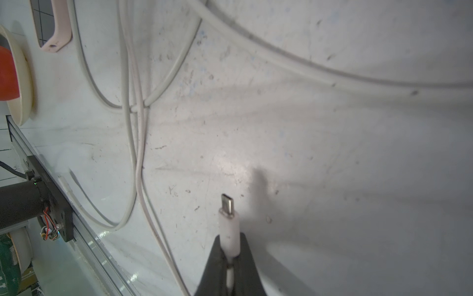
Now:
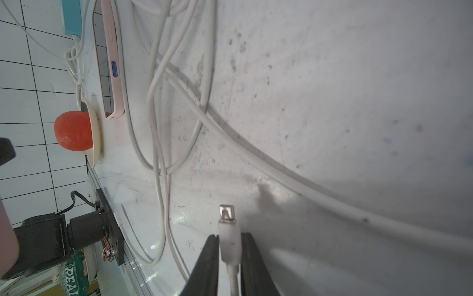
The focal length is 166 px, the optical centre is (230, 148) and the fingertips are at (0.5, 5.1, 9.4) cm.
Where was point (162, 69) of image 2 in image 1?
out of view
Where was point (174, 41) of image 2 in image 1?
out of view
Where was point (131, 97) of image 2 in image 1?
[83, 13]
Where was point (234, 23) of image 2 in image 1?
out of view
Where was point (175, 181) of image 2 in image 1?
[153, 117]
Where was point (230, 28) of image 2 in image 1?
out of view
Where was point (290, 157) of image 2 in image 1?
[320, 49]
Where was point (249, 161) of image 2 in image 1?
[268, 61]
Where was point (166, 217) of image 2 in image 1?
[139, 166]
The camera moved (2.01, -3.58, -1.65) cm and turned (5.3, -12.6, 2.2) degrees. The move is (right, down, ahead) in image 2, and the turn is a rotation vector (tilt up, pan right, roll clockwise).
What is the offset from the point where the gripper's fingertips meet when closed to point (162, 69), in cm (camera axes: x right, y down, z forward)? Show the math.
Same point in image 1: out of view, so can't triangulate
Depth ≈ 12.6 cm
Right of the camera ≈ -5.2 cm
Down from the camera ≈ -5.6 cm
Offset = (right, down, depth) - fingertips = (-5.2, -5.6, 12.6) - (0.5, 5.1, 9.4) = (-5.7, -10.7, 3.2) cm
Is that point where the fingertips would close? no
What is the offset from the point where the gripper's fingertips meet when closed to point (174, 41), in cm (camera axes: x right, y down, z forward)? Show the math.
Same point in image 1: out of view, so can't triangulate
Depth ≈ 11.5 cm
Right of the camera ≈ -3.9 cm
Down from the camera ≈ -6.9 cm
Offset = (right, down, depth) - fingertips = (-3.9, -6.9, 11.5) - (0.5, 5.1, 9.4) = (-4.4, -12.0, 2.1) cm
Is that point where the fingertips would close? no
